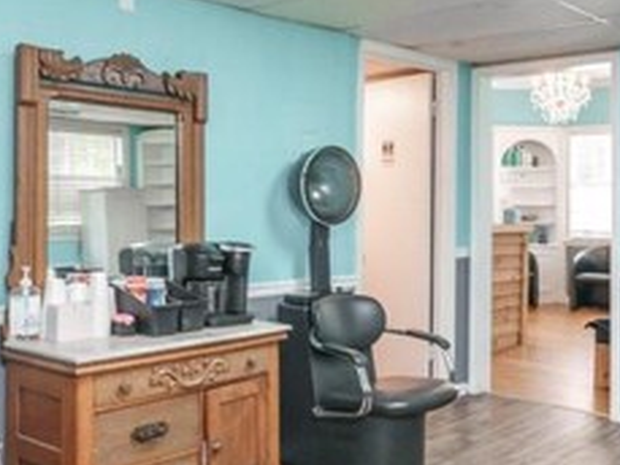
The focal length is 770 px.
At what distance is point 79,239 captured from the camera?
3234mm

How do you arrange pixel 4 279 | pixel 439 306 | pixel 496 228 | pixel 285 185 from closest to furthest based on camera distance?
1. pixel 4 279
2. pixel 285 185
3. pixel 439 306
4. pixel 496 228

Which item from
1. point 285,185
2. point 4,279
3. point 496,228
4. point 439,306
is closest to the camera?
point 4,279

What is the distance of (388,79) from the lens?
17.5 ft

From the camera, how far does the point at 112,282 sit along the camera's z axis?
10.4 ft

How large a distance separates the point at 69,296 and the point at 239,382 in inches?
29.5

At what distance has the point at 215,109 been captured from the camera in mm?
3777

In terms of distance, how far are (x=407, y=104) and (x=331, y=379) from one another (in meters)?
2.35

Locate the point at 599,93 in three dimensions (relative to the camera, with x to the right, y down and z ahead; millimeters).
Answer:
(3752, -1805, 9653)

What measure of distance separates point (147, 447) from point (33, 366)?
1.65ft

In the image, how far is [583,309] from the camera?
9.35 metres

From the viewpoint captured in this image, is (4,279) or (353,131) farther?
(353,131)

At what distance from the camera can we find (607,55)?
4788 mm

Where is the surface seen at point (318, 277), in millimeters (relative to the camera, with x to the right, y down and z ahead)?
(52, 225, 3975)

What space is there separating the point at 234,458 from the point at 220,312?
0.62m

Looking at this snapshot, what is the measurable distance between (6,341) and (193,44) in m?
1.60

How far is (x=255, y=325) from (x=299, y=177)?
3.20ft

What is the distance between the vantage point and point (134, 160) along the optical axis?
3408 millimetres

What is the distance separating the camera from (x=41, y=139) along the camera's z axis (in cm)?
307

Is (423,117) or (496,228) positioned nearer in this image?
(423,117)

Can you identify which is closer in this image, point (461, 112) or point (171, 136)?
point (171, 136)

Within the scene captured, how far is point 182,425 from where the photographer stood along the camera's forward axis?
294 cm

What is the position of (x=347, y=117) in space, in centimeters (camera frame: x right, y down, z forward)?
(23, -68, 444)
